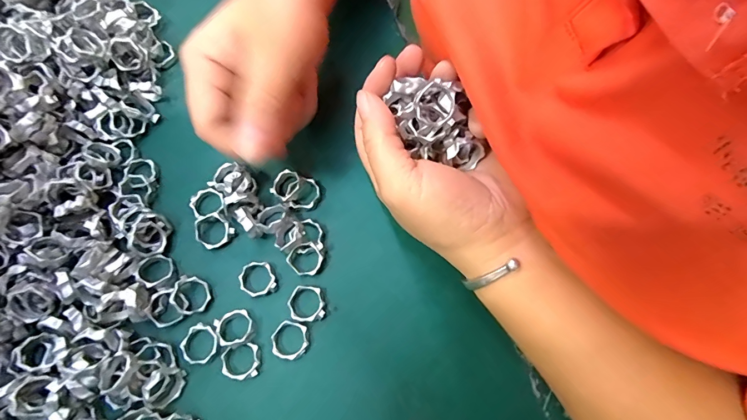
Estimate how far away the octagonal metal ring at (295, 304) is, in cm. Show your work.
Opposite edges: (287, 304), (325, 304)
Actual span ≈ 2.3 cm
Span in the image = 325 − 287 = 38 px
Focal length ≈ 380 px
Depth = focal length × actual span ÷ span in the image = 380 × 2.3 ÷ 38 = 23.0 cm
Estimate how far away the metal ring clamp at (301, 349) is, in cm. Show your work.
Opposite edges: (289, 320), (289, 360)
Actual span ≈ 2.3 cm
Span in the image = 360 − 320 = 40 px
Depth = focal length × actual span ÷ span in the image = 380 × 2.3 ÷ 40 = 21.8 cm
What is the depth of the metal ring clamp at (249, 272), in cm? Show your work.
Opposite edges: (238, 279), (277, 279)
Actual span ≈ 2.3 cm
Span in the image = 277 − 238 = 39 px
Depth = focal length × actual span ÷ span in the image = 380 × 2.3 ÷ 39 = 22.4 cm
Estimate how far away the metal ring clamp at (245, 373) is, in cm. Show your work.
Opposite edges: (220, 359), (260, 359)
Actual span ≈ 2.3 cm
Span in the image = 260 − 220 = 40 px
Depth = focal length × actual span ÷ span in the image = 380 × 2.3 ÷ 40 = 21.8 cm
